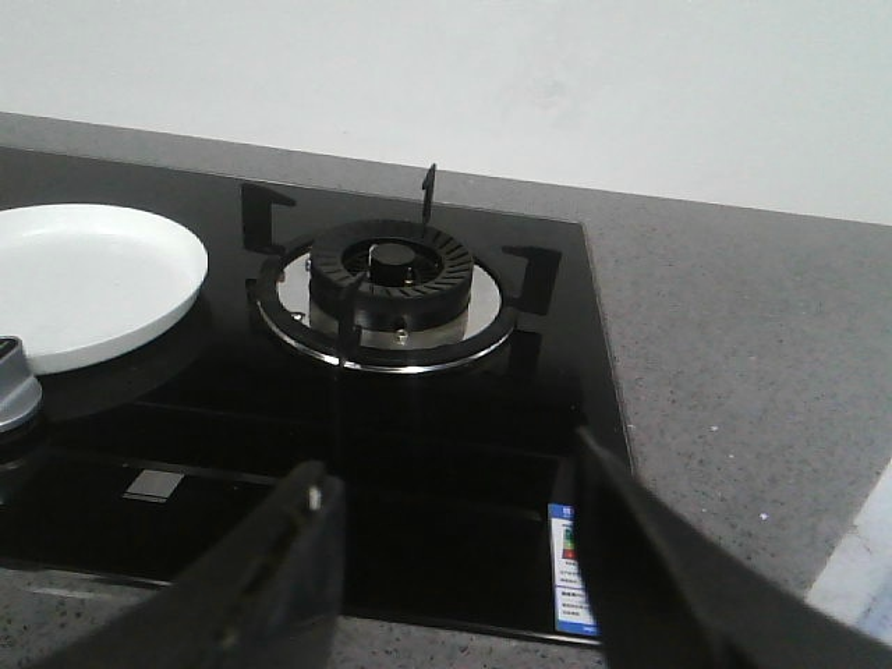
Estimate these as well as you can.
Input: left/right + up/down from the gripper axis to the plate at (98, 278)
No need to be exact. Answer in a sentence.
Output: The gripper should go 23 centimetres to the left and 6 centimetres down.
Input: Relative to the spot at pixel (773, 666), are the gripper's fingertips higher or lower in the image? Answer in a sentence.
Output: In the image, the gripper's fingertips appear higher than the spot at pixel (773, 666).
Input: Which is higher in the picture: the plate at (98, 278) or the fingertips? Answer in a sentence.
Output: In the picture, the plate at (98, 278) appears higher than the fingertips.
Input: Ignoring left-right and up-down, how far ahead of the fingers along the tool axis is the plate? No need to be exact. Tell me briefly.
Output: Something like 32 centimetres.
